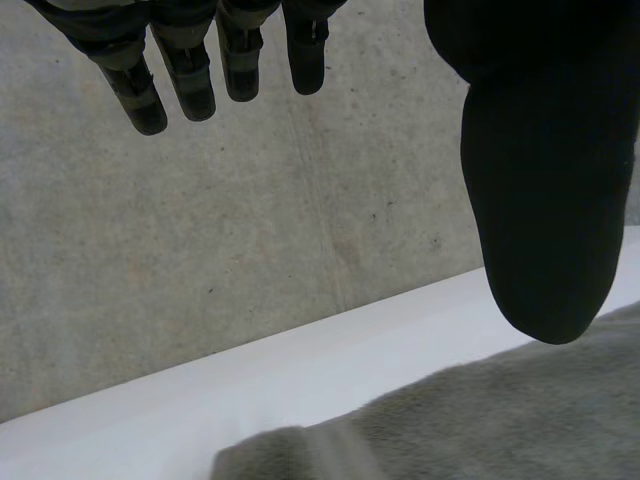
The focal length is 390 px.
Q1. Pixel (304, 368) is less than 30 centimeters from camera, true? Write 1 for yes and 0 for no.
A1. 0

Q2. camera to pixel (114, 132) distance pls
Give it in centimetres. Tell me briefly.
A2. Approximately 58.6 centimeters.

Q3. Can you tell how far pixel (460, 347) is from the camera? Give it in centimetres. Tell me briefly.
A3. Looks like 43.2 centimeters.

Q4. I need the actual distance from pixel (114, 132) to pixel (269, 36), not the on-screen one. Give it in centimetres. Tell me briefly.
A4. About 29.6 centimeters.

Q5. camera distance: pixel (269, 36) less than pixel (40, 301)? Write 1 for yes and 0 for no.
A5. 0

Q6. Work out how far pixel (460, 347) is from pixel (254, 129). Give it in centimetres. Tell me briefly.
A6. Best guess: 45.7 centimeters.

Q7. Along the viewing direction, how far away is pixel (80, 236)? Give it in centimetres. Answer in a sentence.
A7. The depth is 57.3 centimeters.

